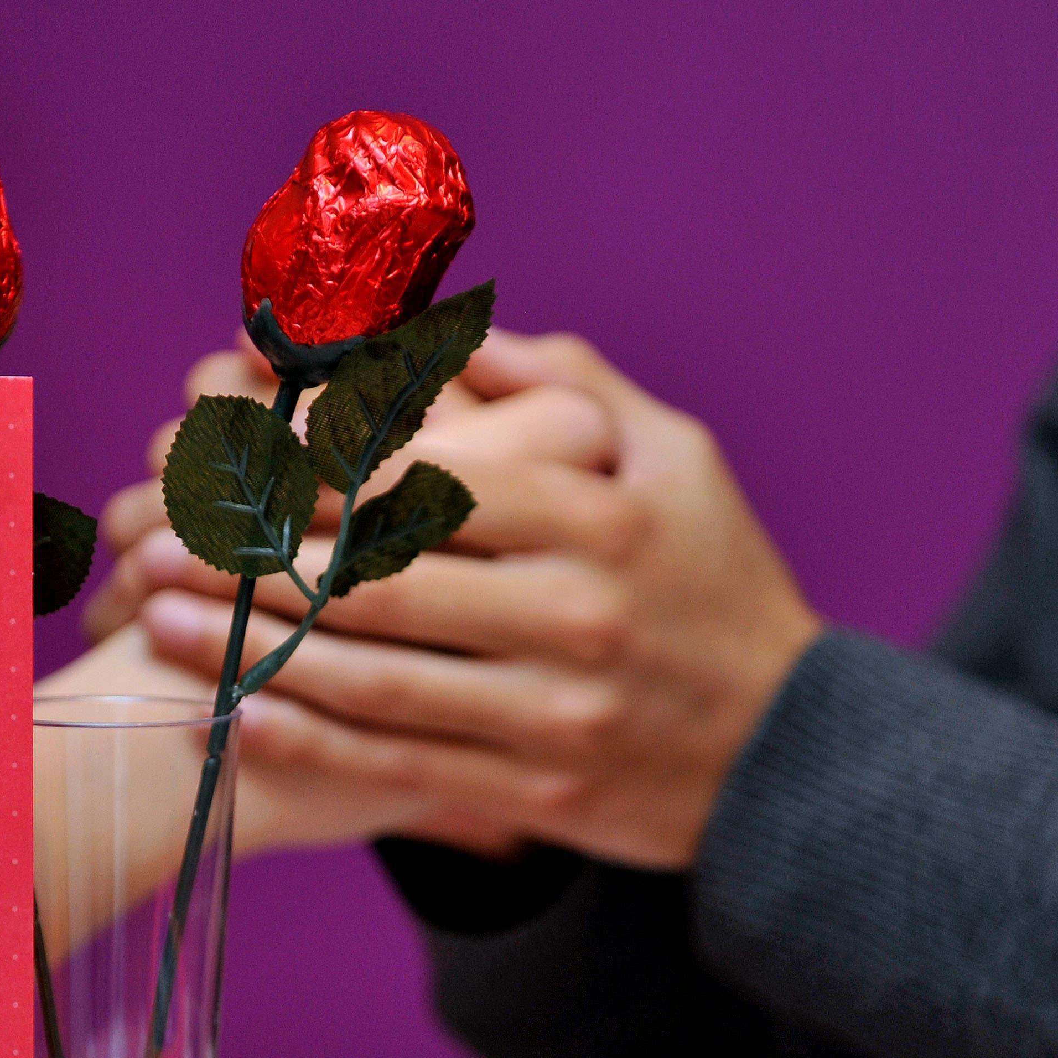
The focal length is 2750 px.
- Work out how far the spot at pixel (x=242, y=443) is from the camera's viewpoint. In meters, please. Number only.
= 0.472
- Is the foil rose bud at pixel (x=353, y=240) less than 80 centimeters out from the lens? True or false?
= True
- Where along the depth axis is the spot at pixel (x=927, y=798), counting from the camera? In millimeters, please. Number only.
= 627
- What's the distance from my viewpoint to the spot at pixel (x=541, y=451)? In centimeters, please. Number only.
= 64.1
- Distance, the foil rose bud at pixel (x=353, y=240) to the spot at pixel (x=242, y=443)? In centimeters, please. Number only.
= 3.9
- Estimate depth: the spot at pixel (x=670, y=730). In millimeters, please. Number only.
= 651
